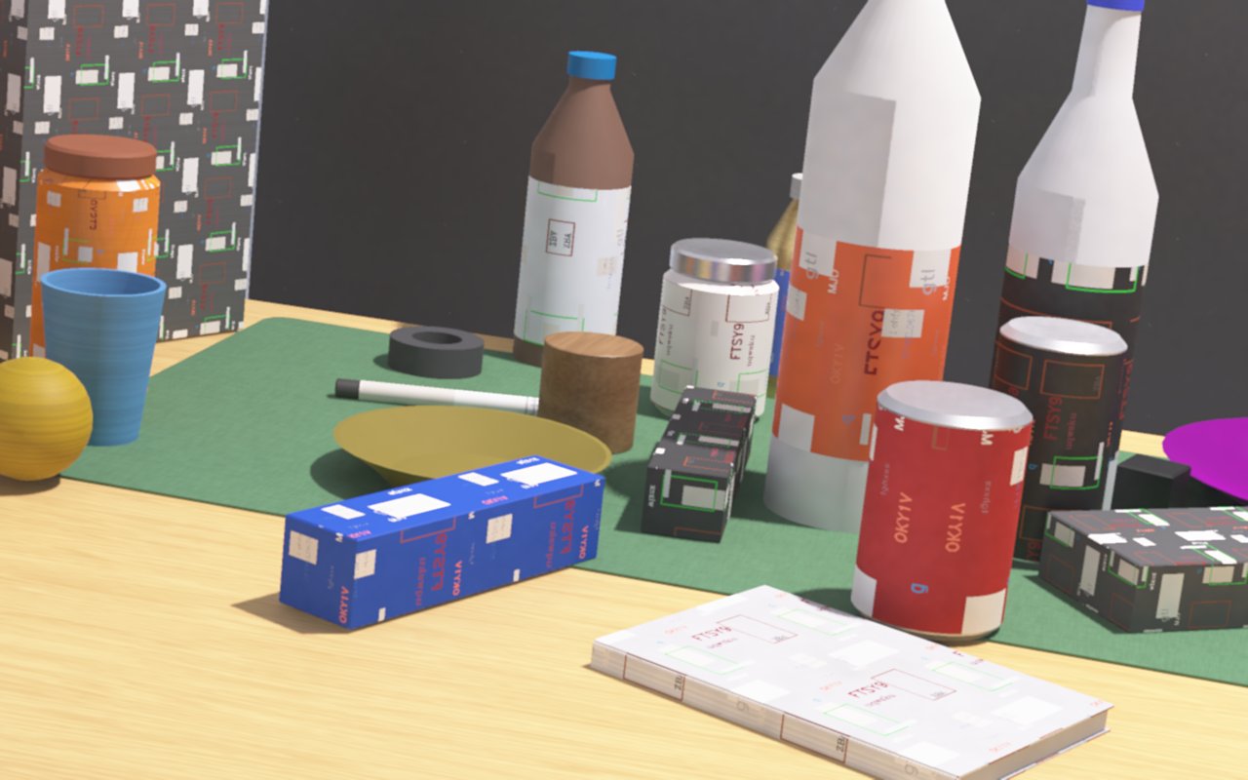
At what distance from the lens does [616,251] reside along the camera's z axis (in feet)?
5.507

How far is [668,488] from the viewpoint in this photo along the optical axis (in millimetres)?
1356

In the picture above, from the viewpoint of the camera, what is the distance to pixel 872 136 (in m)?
1.352

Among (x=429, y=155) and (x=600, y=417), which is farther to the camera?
(x=429, y=155)

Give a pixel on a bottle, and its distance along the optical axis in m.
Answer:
[574, 214], 1.657 m

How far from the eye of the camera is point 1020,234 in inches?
56.09

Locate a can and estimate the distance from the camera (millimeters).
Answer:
[941, 509], 1227 millimeters

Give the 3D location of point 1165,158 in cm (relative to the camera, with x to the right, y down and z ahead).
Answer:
(40.7, -17.4, 198.1)

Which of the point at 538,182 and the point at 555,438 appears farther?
the point at 538,182

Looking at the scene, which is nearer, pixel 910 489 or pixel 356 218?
pixel 910 489

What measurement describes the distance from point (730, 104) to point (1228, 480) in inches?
24.32

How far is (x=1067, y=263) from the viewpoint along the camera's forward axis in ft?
4.613

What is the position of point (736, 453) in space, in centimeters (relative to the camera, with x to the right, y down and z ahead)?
(6.0, 3.4, 139.7)

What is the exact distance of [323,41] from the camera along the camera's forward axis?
209.6 cm

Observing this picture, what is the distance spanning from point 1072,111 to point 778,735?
45.7cm

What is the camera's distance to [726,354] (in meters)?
1.572

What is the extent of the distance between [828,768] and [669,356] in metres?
0.537

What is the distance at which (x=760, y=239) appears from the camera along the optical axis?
2059 millimetres

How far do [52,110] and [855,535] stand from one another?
537 mm
